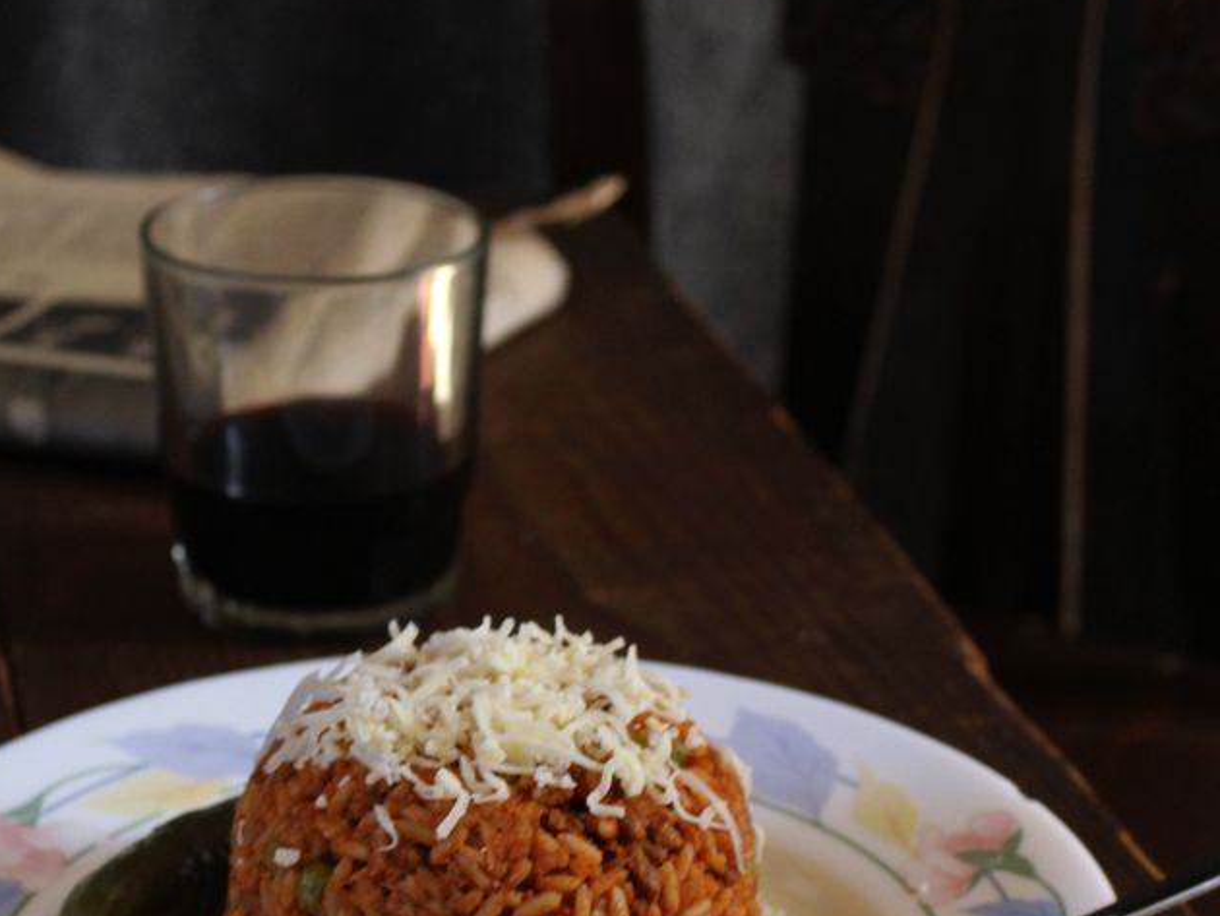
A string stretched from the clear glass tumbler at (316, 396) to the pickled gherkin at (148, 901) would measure 19.8 centimeters.
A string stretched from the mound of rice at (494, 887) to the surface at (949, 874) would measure 10.7 centimeters.
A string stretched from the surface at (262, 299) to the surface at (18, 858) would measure 17.9 centimeters.
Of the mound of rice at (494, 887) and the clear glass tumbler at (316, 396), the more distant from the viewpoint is the clear glass tumbler.
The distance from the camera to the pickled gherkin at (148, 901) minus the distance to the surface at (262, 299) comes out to -15.8 centimeters.
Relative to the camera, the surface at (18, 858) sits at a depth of 71.4 centimeters.
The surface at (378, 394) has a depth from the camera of 85.8 centimeters.
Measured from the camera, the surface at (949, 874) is 70.9 centimeters away.
